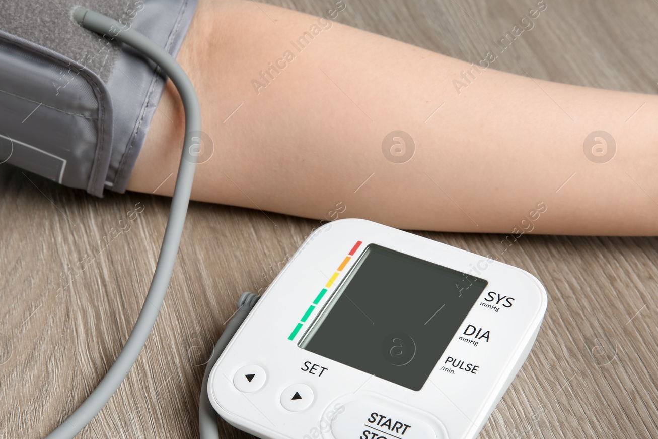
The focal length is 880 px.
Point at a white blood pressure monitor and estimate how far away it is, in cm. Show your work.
Position in the image: (379, 354)
Endpoints: (210, 398), (543, 311)
Size in pixels = √((543 − 210)² + (398 − 311)²) = 344 px
Physical size ≈ 13.9 cm
Depth = focal length × physical size ÷ size in pixels = 880 × 13.9 ÷ 344 = 35.6 cm
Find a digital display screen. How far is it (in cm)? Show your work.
Position in the image: (393, 315)
Endpoints: (303, 348), (487, 281)
Size in pixels = √((487 − 303)² + (348 − 281)²) = 196 px
Physical size ≈ 8.1 cm
Depth = focal length × physical size ÷ size in pixels = 880 × 8.1 ÷ 196 = 36.4 cm
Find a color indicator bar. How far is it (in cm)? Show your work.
Position in the image: (324, 291)
Endpoints: (289, 339), (360, 241)
Size in pixels = √((360 − 289)² + (339 − 241)²) = 121 px
Physical size ≈ 5.0 cm
Depth = focal length × physical size ÷ size in pixels = 880 × 5.0 ÷ 121 = 36.4 cm
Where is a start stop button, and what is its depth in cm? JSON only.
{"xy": [385, 433], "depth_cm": 33.2}
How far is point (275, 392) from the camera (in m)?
0.347
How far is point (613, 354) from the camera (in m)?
0.382
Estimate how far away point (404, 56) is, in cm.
44.6
